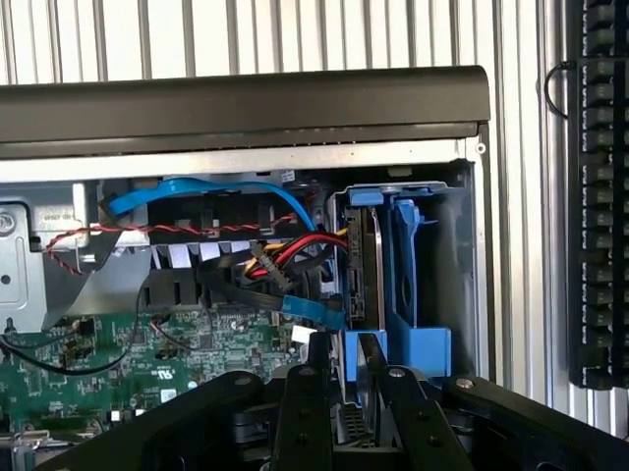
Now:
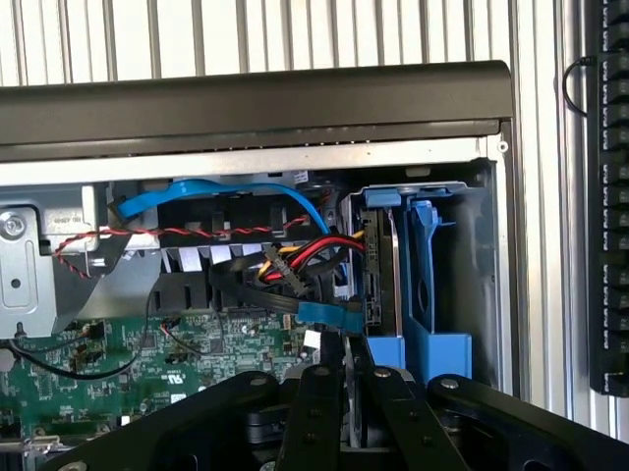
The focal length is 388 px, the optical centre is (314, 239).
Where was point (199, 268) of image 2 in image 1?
[188, 264]
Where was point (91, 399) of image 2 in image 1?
[81, 395]
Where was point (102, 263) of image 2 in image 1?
[93, 259]
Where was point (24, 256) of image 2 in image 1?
[14, 252]
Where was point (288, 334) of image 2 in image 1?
[277, 330]
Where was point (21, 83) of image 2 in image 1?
[10, 82]
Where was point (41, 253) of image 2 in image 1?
[31, 250]
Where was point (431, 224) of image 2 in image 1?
[414, 222]
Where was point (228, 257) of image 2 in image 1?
[217, 254]
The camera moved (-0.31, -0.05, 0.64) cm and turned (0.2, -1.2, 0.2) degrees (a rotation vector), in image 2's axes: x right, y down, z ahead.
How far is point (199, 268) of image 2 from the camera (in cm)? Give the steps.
Same point in image 1: (188, 264)
Lens distortion: small
Corrected for the turn = (188, 264) rotated by (-0.2, 1.2, -0.2) degrees = (197, 266)
Disparity in x = 197 - 199 = -2 px, too small to triangulate
Estimated depth ≈ 25.1 cm
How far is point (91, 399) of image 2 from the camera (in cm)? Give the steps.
Same point in image 1: (81, 395)
Lens distortion: small
Corrected for the turn = (81, 395) rotated by (-0.2, 1.2, -0.2) degrees = (92, 395)
Disparity in y = 395 - 399 = -4 px, too small to triangulate
Estimated depth ≈ 33.3 cm
